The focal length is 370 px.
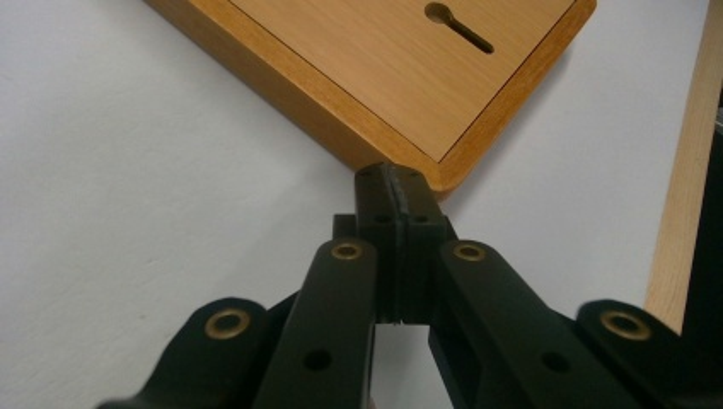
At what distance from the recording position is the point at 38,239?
10.0cm

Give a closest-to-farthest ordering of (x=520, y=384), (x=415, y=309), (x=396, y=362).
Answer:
(x=520, y=384), (x=415, y=309), (x=396, y=362)

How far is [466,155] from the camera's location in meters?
0.11

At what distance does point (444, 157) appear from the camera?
0.352 feet

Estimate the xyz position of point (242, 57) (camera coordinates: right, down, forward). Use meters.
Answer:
(-0.039, -0.049, 0.122)

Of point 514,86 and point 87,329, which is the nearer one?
point 87,329

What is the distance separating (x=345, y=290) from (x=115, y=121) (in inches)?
3.99

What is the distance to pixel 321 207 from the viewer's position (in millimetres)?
118

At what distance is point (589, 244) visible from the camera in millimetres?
131

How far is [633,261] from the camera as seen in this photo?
0.13 meters

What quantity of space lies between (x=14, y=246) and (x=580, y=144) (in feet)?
0.63

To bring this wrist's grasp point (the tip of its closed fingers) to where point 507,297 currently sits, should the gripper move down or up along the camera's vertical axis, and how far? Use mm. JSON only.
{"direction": "down", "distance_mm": 20}

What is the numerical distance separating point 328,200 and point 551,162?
0.289 ft

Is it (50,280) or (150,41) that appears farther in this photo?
(150,41)

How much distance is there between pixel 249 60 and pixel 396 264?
8.6 centimetres

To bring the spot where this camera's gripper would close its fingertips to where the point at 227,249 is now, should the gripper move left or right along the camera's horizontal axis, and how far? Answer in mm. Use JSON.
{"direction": "left", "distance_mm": 44}

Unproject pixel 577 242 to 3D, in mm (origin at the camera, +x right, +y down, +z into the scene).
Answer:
(76, 13, 130)

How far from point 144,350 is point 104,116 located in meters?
0.07

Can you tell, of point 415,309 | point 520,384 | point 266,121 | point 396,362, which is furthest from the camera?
point 266,121

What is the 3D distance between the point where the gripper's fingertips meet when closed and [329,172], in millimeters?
23

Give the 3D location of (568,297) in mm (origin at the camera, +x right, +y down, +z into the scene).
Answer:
(69, 31, 122)

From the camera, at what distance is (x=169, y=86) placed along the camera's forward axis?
4.93 inches

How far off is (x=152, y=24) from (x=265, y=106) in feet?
0.17

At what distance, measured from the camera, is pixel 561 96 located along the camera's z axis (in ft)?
0.52

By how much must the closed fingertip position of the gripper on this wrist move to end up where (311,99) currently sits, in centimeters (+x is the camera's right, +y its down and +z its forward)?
(-2.0, -2.8, 0.8)

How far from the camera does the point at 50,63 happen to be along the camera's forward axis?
0.396 feet

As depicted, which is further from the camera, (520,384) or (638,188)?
(638,188)
